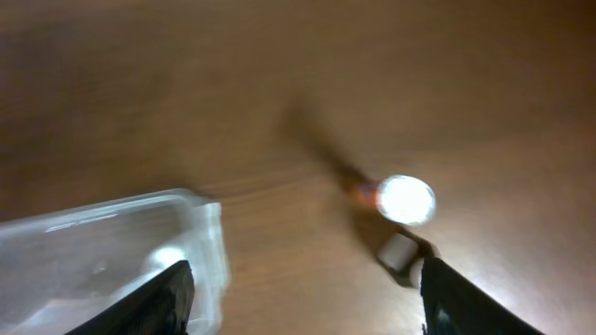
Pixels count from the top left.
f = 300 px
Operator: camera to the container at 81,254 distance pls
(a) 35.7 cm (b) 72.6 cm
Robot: a
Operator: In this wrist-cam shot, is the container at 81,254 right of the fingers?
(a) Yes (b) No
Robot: b
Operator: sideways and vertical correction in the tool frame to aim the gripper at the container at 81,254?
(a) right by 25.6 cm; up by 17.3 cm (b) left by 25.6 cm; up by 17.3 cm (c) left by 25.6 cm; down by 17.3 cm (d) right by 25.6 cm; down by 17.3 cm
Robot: c
